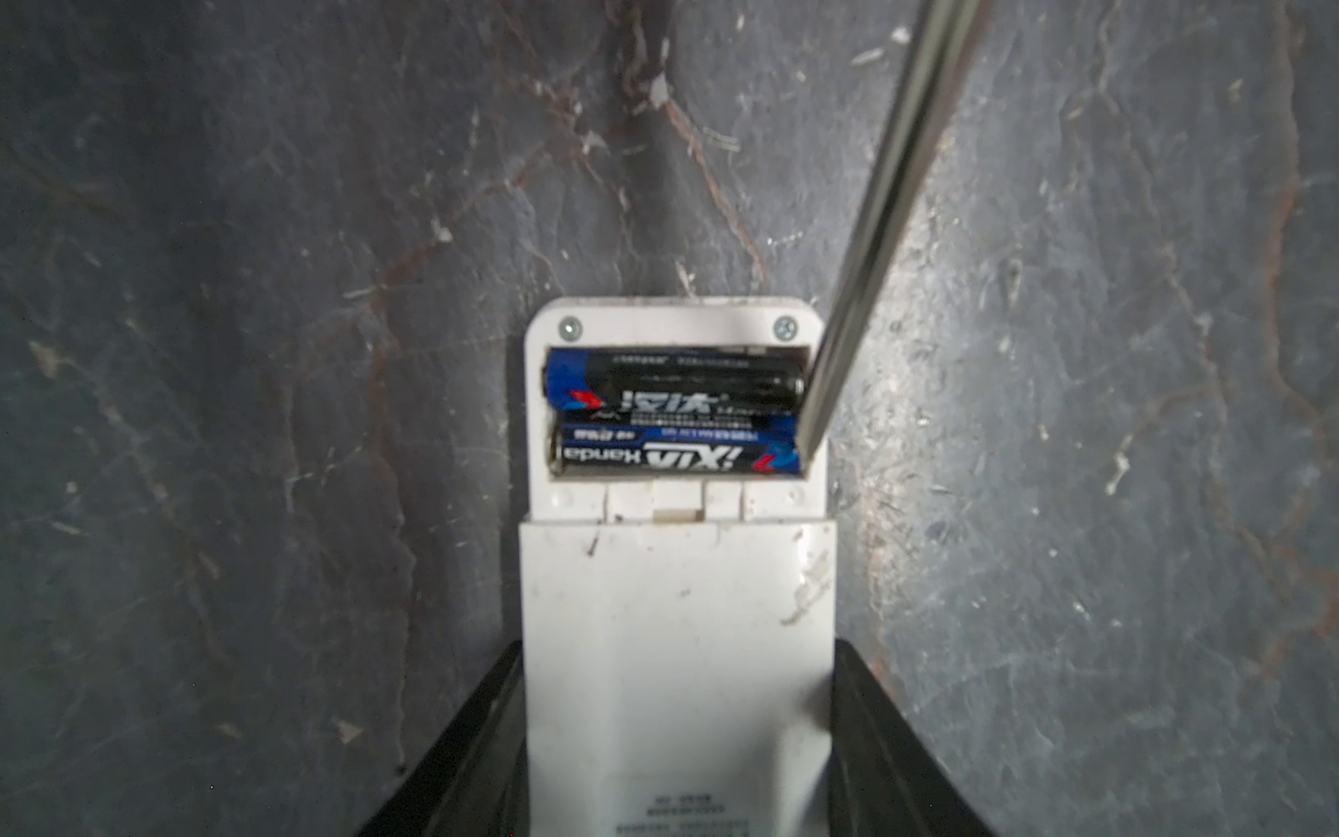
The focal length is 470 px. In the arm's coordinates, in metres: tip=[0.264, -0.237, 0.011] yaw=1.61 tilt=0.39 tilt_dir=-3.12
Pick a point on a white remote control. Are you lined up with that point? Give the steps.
White remote control: at (677, 616)
Going straight down, the gripper lands at: (674, 675)
Error right in the image: about 0.001 m
Error up in the image: about 0.019 m
Image right, in the arm's axes = (cos(yaw), sin(yaw)) = (cos(1.61), sin(1.61)) = (-0.039, 0.999)
Image up, in the arm's axes = (-sin(yaw), cos(yaw)) = (-0.999, -0.039)
Move = error right * image right + error up * image up = 0.001 * (-0.039, 0.999) + 0.019 * (-0.999, -0.039) = (-0.019, 0.000) m
New position = tip + move = (0.264, -0.237) + (-0.019, 0.000) = (0.245, -0.237) m
Length of the move = sqrt((-0.019)^2 + 0.000^2) = 0.019 m
Lined up (within 0.02 m)? 0.019 < 0.02, so yes
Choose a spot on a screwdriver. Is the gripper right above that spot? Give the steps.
Screwdriver: at (884, 189)
Going straight down, the gripper lands at: (674, 675)
Error right in the image: about 0.020 m
Error up in the image: about 0.073 m
Image right, in the arm's axes = (cos(yaw), sin(yaw)) = (cos(1.61), sin(1.61)) = (-0.039, 0.999)
Image up, in the arm's axes = (-sin(yaw), cos(yaw)) = (-0.999, -0.039)
Move = error right * image right + error up * image up = 0.020 * (-0.039, 0.999) + 0.073 * (-0.999, -0.039) = (-0.074, 0.017) m
New position = tip + move = (0.264, -0.237) + (-0.074, 0.017) = (0.190, -0.220) m
Length of the move = sqrt((-0.074)^2 + 0.017^2) = 0.076 m
Lined up (within 0.02 m)? 0.076 >= 0.02, so no
